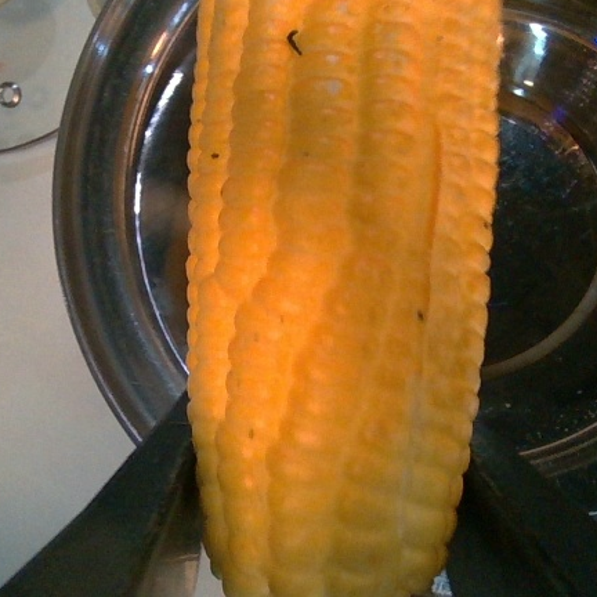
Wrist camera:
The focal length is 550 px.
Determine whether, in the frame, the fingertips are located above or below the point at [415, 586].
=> above
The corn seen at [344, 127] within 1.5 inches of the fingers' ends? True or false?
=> false
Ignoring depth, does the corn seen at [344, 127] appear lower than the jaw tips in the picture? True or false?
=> false
